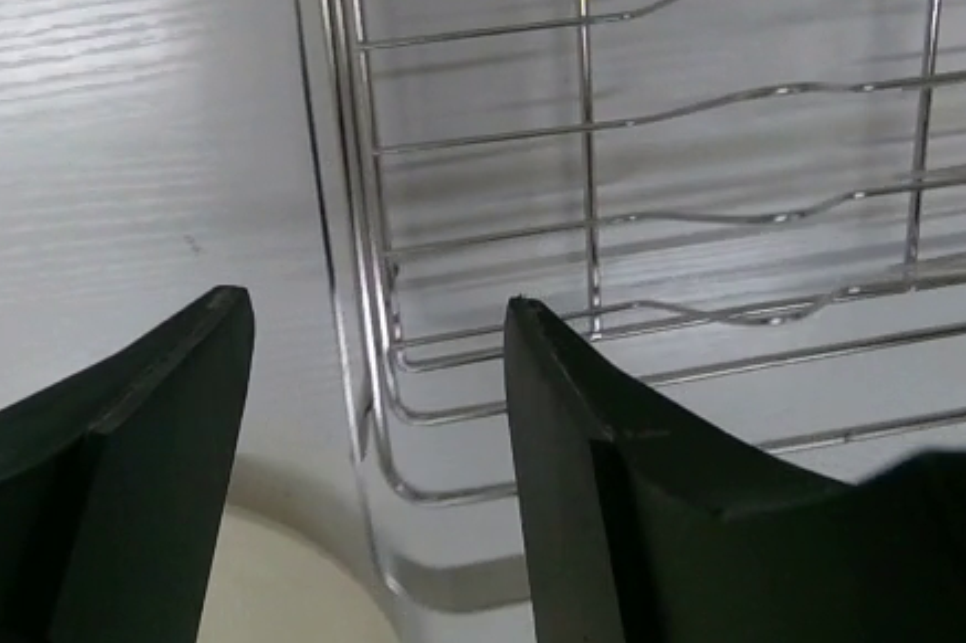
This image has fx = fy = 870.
Operator: Which lateral direction decreases the gripper's distance from the rack seen at (x=487, y=127)?
Robot: right
Operator: Would a 30 centimetres forward shift leave the gripper's fingertips beyond the rack seen at (x=487, y=127)?
Robot: yes
